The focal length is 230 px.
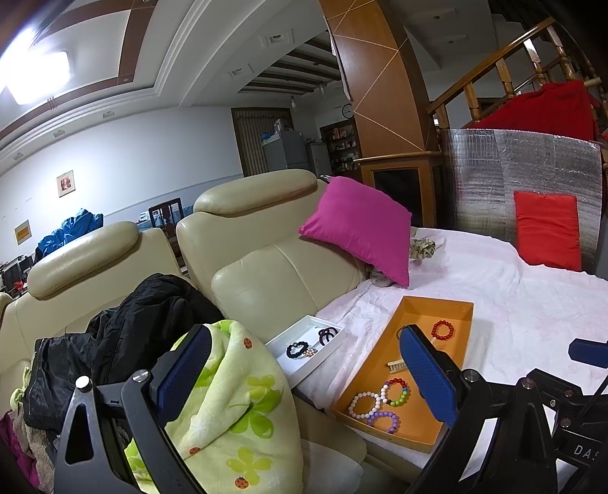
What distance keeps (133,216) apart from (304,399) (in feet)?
12.318

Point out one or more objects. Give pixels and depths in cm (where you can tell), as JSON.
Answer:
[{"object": "red bead bracelet", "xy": [442, 329]}, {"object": "black bracelet", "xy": [298, 350]}, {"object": "orange tray", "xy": [461, 343], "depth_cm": 42.2}, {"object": "black jacket", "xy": [125, 327], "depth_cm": 35.1}]

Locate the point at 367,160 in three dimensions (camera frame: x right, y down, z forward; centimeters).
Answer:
(34.4, -54.9, 115.0)

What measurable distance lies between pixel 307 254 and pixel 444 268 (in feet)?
1.751

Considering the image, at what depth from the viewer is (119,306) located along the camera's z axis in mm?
394

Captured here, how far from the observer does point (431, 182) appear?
0.982 metres

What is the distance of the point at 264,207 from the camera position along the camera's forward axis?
0.821 m

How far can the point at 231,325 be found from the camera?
1.254 ft

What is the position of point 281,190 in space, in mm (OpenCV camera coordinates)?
(-84, -262, 839)

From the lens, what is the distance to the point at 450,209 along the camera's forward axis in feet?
3.684

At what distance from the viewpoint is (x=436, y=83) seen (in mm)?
2870

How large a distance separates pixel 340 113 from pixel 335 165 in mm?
1267

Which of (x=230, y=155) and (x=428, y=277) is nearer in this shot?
(x=428, y=277)

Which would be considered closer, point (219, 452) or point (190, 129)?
point (219, 452)

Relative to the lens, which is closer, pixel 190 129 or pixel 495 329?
pixel 495 329

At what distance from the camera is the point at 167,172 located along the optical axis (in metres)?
3.182

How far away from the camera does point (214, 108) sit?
3.466 m

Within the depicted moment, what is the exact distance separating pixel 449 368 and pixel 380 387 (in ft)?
1.384
